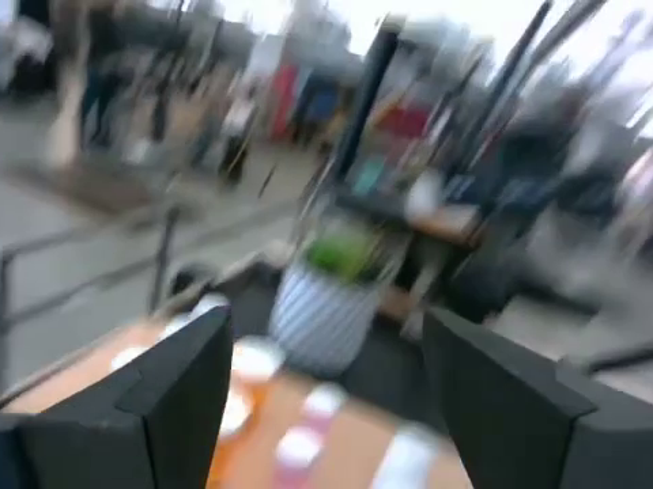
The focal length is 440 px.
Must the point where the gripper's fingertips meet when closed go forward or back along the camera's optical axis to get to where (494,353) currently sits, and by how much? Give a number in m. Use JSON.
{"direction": "back", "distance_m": 0.029}

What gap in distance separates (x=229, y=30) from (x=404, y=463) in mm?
3690

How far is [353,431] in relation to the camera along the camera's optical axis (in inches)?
17.60

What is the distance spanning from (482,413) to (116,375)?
0.064 meters

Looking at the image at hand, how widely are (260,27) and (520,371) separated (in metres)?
3.874

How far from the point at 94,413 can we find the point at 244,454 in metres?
0.375

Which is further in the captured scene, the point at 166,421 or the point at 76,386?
the point at 76,386

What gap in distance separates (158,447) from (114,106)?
3908 millimetres

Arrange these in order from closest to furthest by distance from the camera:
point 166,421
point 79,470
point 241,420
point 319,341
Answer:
point 79,470
point 166,421
point 241,420
point 319,341

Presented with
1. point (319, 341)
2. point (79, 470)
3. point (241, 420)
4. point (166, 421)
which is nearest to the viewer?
point (79, 470)

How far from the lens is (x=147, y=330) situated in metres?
0.509

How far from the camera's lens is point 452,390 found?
0.092m

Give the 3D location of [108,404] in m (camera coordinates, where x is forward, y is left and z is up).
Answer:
(0.058, 0.030, -0.022)

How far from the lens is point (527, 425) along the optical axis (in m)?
0.069

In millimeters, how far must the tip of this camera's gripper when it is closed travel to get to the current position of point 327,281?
455

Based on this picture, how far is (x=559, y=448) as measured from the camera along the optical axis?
6.3 centimetres

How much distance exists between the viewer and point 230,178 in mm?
3762

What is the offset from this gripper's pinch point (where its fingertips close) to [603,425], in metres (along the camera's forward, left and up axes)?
(-0.052, -0.034, -0.003)

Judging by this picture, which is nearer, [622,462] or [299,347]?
[622,462]

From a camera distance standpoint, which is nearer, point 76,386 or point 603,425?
point 603,425

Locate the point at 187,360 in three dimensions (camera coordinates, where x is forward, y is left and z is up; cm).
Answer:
(7.3, 2.4, -2.0)

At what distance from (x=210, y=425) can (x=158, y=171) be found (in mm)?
3902

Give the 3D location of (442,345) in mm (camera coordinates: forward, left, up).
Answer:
(96, -25, -22)

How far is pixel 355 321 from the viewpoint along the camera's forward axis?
0.579 metres

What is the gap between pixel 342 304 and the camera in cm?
56.5

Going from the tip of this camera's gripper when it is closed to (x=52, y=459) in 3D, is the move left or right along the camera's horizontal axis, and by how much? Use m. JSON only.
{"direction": "left", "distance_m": 0.025}

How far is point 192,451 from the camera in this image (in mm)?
74
